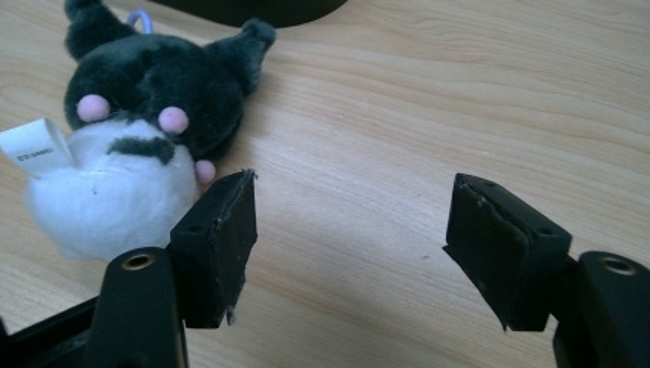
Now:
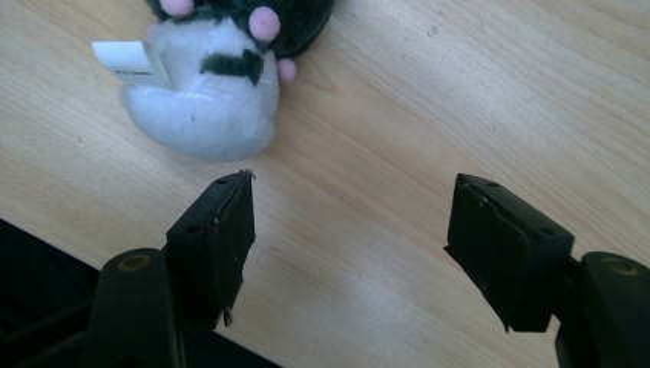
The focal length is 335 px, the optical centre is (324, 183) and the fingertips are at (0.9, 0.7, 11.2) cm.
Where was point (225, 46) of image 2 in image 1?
[133, 132]
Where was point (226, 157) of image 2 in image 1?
[135, 241]
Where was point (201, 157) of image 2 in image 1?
[106, 242]
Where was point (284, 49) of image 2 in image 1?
[198, 148]
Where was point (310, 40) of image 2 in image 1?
[224, 143]
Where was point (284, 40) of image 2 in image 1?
[196, 138]
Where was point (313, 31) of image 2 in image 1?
[224, 132]
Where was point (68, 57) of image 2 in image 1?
out of view
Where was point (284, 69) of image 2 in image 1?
[201, 167]
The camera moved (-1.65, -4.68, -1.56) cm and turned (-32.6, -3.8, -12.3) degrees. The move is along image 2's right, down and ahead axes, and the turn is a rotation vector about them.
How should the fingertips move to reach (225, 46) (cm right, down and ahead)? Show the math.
In image 1: (133, 132)
Lens distortion: small
Corrected for the turn = (133, 132) rotated by (32.6, 3.8, 12.3) degrees = (145, -160)
Disparity in y = -160 − 46 = -206 px
Pixels from centre = -160 − 183 = -343 px
Depth = (focal length × move down − pixels from centre × move ahead) ÷ disparity = (335 × (-4.68) − (-343) × (-1.56)) ÷ (-206) = (-1567.8 − 535.08) ÷ (-206) = -2102.88 ÷ (-206) = 10.2 cm
Right of the camera = (x − centre x) × depth ÷ focal length = (225 − 324) × 10.2 ÷ 335 = -3.0 cm
Down from the camera = (y − centre y) × depth ÷ focal length = (46 − 183) × 10.2 ÷ 335 = -4.2 cm
Offset = (right, down, depth) − fingertips = (-3.0, -4.2, 10.2) − (0.9, 0.7, 11.2) = (-3.9, -4.9, -1.0) cm
Is that point where the fingertips would close? no
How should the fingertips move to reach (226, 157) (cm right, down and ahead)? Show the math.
In image 1: (135, 241)
Lens distortion: small
Corrected for the turn = (135, 241) rotated by (32.6, 3.8, 12.3) degrees = (159, 1)
Disparity in y = 1 − 157 = -156 px
Pixels from centre = 1 − 183 = -182 px
Depth = (focal length × move down − pixels from centre × move ahead) ÷ disparity = (335 × (-4.68) − (-182) × (-1.56)) ÷ (-156) = (-1567.8 − 283.92) ÷ (-156) = -1851.72 ÷ (-156) = 11.9 cm
Right of the camera = (x − centre x) × depth ÷ focal length = (226 − 324) × 11.9 ÷ 335 = -3.5 cm
Down from the camera = (y − centre y) × depth ÷ focal length = (157 − 183) × 11.9 ÷ 335 = -0.9 cm
Offset = (right, down, depth) − fingertips = (-3.5, -0.9, 11.9) − (0.9, 0.7, 11.2) = (-4.4, -1.6, 0.7) cm
Is that point where the fingertips would close? maybe
